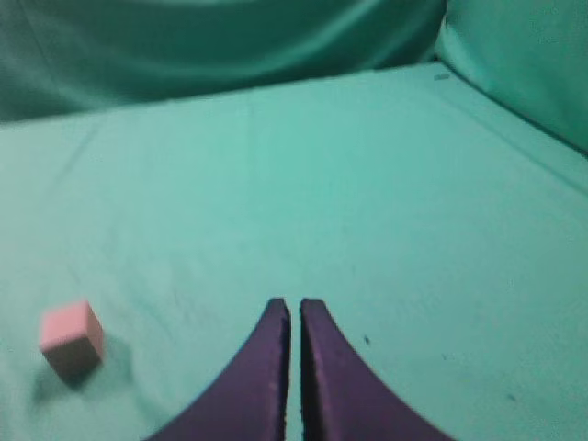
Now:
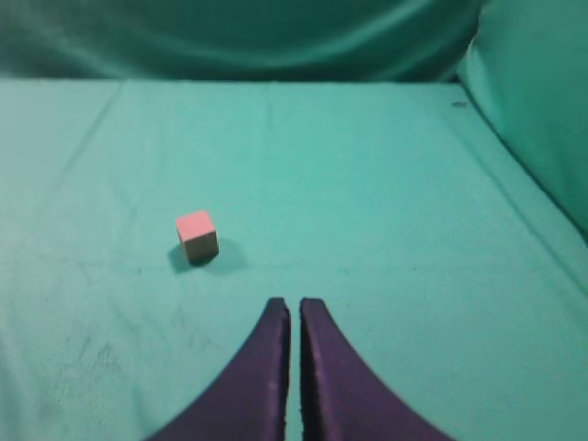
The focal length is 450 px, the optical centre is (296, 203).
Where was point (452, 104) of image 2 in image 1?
[435, 78]
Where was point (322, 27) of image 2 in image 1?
[294, 26]
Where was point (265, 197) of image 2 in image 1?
[259, 185]
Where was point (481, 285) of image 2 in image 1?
[491, 217]
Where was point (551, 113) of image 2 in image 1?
[530, 49]
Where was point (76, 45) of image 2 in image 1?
[61, 82]
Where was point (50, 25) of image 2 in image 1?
[33, 66]
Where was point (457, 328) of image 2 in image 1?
[472, 257]
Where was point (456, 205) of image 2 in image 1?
[453, 157]
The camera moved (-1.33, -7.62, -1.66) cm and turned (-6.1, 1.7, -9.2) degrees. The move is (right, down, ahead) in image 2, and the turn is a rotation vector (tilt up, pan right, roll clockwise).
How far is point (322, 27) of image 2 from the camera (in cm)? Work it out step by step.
Match in image 1: (294, 26)
Lens distortion: small
With the camera's turn undone = (294, 26) rotated by (6.1, -1.7, 9.2) degrees = (314, -31)
Shift in y = -31 - 27 = -58 px
Pixels from centre = -31 - 203 = -234 px
Depth = (focal length * move down - pixels from centre * move ahead) / shift = (450 * (-7.62) - (-234) * (-1.66)) / (-58) = (-3429 - 388.44) / (-58) = -3817.44 / (-58) = 65.8 cm
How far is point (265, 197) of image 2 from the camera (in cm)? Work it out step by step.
Match in image 1: (259, 185)
Lens distortion: small
With the camera's turn undone = (259, 185) rotated by (6.1, -1.7, 9.2) degrees = (252, 130)
Shift in y = 130 - 197 = -67 px
Pixels from centre = 130 - 203 = -73 px
Depth = (focal length * move down - pixels from centre * move ahead) / shift = (450 * (-7.62) - (-73) * (-1.66)) / (-67) = (-3429 - 121.18) / (-67) = -3550.18 / (-67) = 53.0 cm
